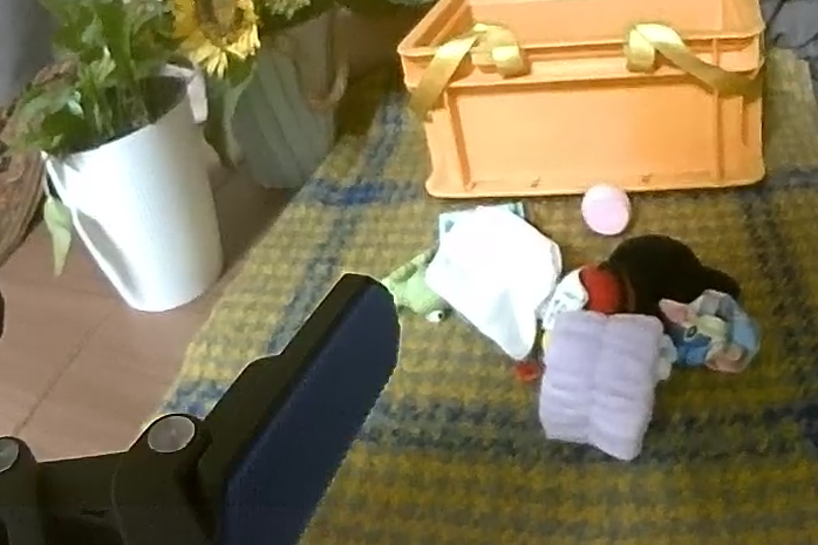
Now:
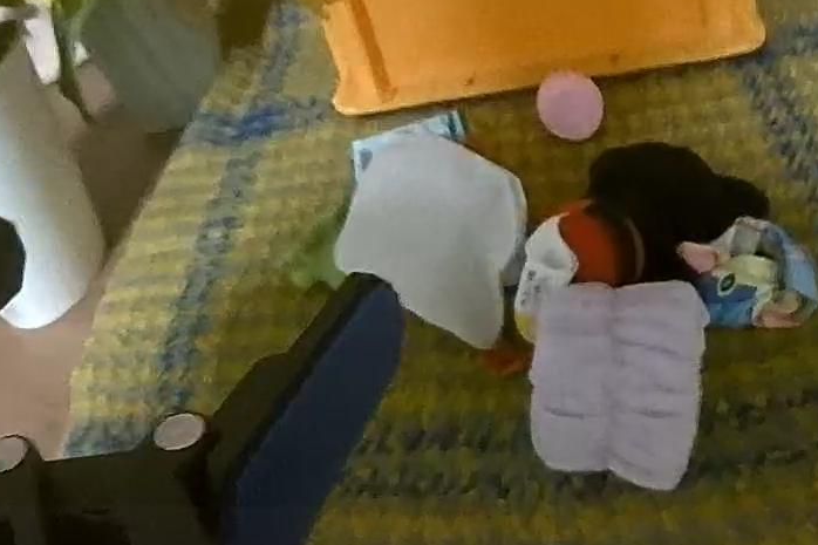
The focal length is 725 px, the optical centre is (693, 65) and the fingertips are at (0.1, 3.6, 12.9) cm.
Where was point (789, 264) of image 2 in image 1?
[736, 324]
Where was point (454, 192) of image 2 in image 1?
[510, 251]
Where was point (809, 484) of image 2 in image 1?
[724, 474]
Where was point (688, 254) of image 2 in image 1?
[666, 308]
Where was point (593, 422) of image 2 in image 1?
[578, 397]
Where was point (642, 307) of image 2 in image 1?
[622, 326]
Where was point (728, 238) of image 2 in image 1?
[697, 303]
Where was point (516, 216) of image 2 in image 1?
[552, 273]
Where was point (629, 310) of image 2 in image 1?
[612, 326]
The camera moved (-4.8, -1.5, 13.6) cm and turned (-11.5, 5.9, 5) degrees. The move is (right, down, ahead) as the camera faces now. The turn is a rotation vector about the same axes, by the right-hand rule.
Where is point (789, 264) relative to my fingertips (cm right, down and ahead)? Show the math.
Match in image 1: (736, 324)
Lens distortion: small
With the camera's turn undone = (736, 324) rotated by (11.5, -5.9, -5) degrees = (676, 167)
Parallax in x = 676 - 789 = -113 px
Pixels from centre = 676 - 693 = -17 px
Depth = (focal length * move right - pixels from centre * move ahead) / parallax = (725 * (-4.8) - (-17) * 13.6) / (-113) = (-3480 - (-231.2)) / (-113) = -3248.8 / (-113) = 28.8 cm
Right of the camera: about 3.9 cm
Down from the camera: about 8.2 cm
Offset = (right, down, depth) - fingertips = (3.9, 8.2, 28.8) - (0.1, 3.6, 12.9) = (3.8, 4.6, 15.9) cm
Would closing now pinch that exact spot? no
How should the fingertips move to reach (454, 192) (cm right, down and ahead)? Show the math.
Match in image 1: (510, 251)
Lens distortion: too large to triangulate
Depth: about 28.1 cm
Right of the camera: about -9.8 cm
Down from the camera: about 5.2 cm
Offset = (right, down, depth) - fingertips = (-9.8, 5.2, 28.1) - (0.1, 3.6, 12.9) = (-9.9, 1.6, 15.2) cm
Would closing now pinch that exact spot? no
